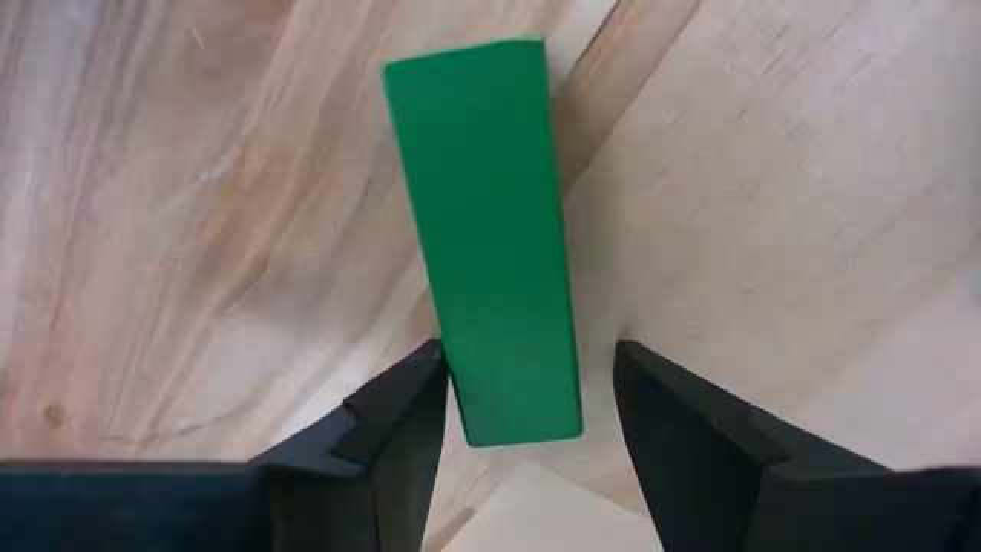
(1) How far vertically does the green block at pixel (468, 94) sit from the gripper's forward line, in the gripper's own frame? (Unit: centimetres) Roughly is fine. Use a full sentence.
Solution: For the arm to point straight at the green block, its up/down shift in the gripper's own frame is 6 centimetres up.
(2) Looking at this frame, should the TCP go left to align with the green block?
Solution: yes
